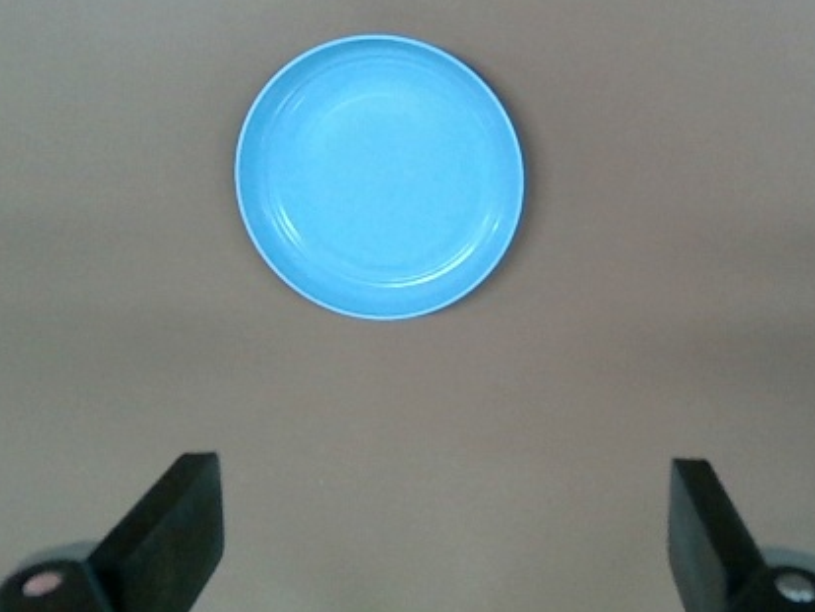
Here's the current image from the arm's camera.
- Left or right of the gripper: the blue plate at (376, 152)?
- left
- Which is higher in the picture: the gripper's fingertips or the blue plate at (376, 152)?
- the blue plate at (376, 152)
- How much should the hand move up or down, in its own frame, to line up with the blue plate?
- 4.9 cm up
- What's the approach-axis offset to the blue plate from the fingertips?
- 38.8 cm
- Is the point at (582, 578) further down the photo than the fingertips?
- yes
